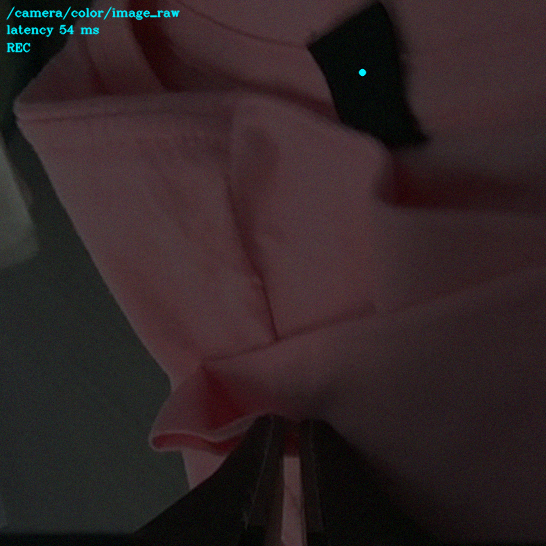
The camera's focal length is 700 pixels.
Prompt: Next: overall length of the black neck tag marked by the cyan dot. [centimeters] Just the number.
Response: 2.2

